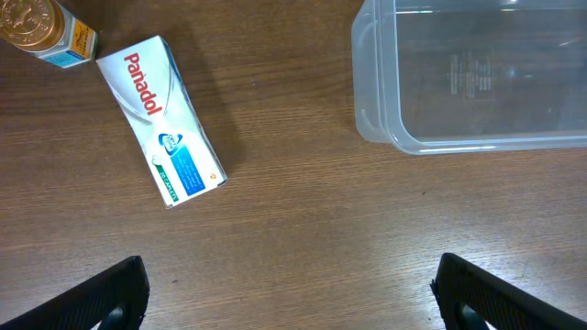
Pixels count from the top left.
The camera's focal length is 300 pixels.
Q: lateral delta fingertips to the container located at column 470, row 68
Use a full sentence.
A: With respect to the gripper tips, the lateral displacement of the container located at column 470, row 68 is 0.162 metres right.
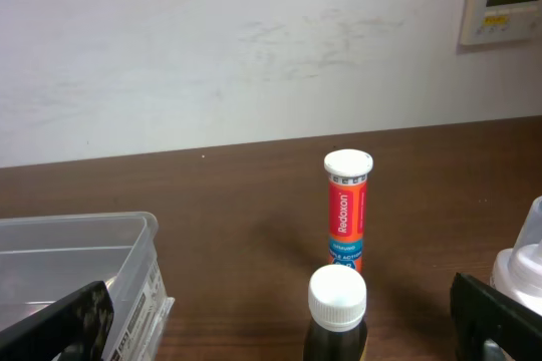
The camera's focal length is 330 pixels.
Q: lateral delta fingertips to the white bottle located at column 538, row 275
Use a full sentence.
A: With respect to the gripper tips, the lateral displacement of the white bottle located at column 538, row 275 is 0.142 metres right.
